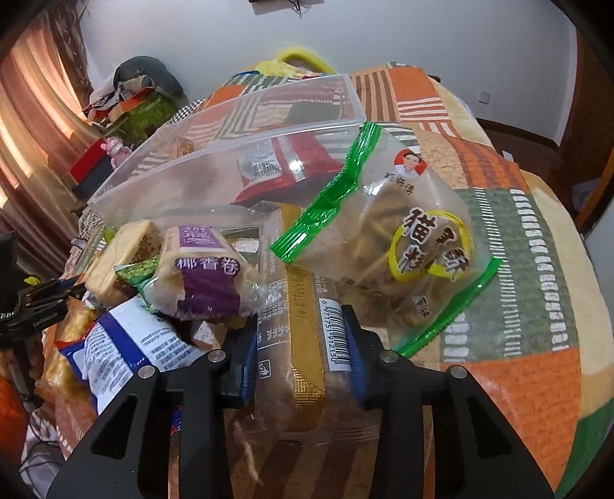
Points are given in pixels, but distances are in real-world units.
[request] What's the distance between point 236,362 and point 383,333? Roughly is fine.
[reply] about 0.07 m
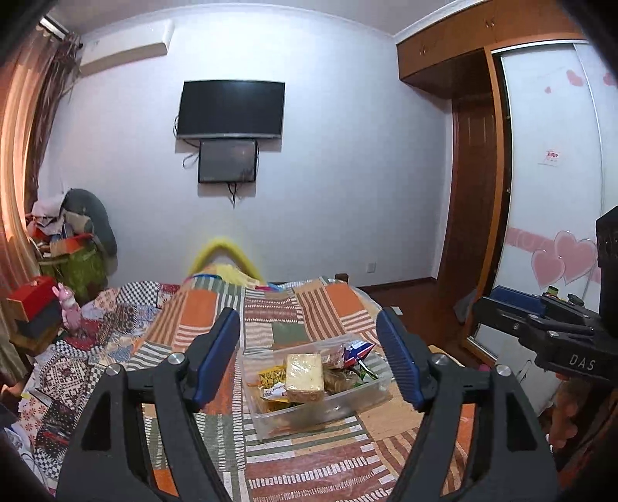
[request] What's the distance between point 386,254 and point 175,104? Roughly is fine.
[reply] about 2.15 m
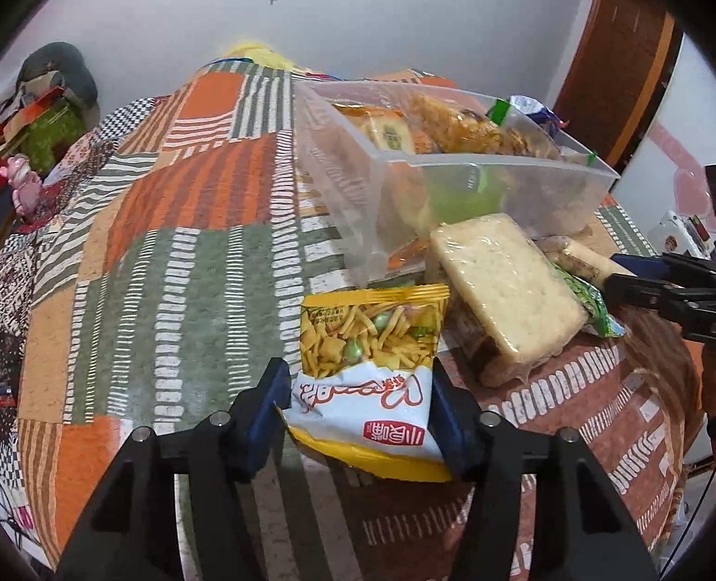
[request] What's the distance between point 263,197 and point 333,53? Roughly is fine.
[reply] about 1.45 m
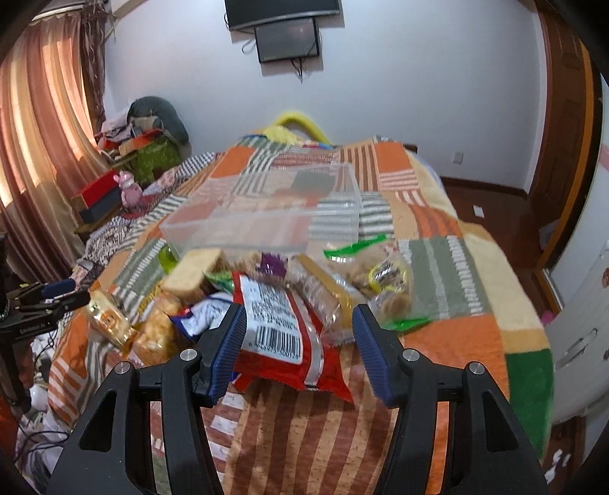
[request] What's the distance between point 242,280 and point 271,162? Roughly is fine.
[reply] about 0.60 m
